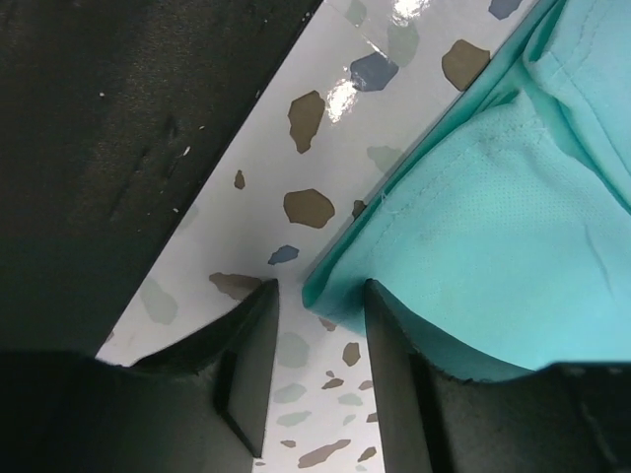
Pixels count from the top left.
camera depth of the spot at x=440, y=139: 134 mm
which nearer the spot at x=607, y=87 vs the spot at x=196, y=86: the spot at x=196, y=86
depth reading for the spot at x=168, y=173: 123 mm
